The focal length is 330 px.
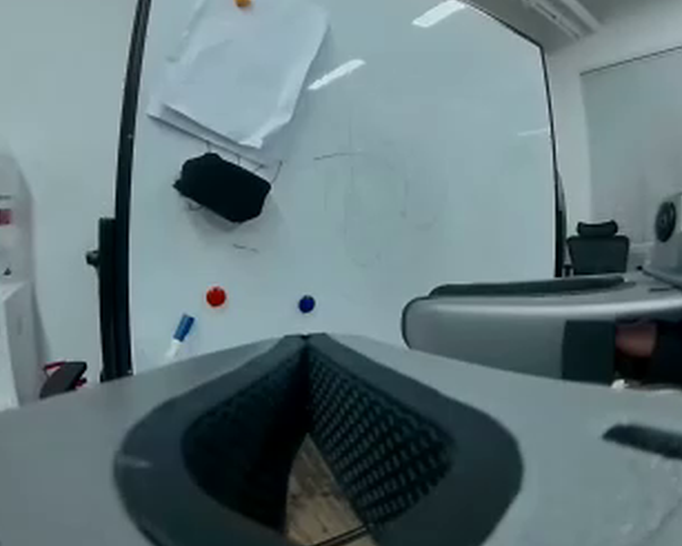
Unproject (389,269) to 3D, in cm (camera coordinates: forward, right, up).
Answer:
(65.8, 9.4, 0.5)

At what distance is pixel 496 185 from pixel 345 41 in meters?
0.530

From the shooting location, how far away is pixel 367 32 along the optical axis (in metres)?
0.541

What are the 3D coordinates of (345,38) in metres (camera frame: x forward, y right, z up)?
(0.519, 0.018, 0.427)

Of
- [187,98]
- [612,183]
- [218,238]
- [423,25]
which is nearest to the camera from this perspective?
[187,98]

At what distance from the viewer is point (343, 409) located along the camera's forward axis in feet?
0.319

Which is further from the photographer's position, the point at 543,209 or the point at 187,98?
the point at 543,209

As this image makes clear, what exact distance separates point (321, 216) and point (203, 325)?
256mm

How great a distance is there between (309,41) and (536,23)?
3.375m

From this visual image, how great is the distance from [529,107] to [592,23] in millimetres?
2704

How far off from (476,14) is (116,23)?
54.46 inches

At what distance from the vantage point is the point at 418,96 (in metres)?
0.633

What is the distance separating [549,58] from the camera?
264.9 centimetres

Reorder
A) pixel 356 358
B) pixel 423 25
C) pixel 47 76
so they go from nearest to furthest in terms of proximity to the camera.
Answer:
pixel 356 358, pixel 423 25, pixel 47 76

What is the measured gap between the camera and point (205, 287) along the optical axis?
0.481m

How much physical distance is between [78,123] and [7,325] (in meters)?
0.790

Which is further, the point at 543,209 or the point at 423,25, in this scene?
the point at 543,209

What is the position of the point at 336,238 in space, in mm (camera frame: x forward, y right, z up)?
(583, -7, 58)

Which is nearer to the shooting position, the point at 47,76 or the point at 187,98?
the point at 187,98

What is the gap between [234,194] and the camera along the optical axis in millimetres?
429

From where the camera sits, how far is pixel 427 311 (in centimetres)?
13.7

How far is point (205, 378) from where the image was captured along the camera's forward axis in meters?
0.090

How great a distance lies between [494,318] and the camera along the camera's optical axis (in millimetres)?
119
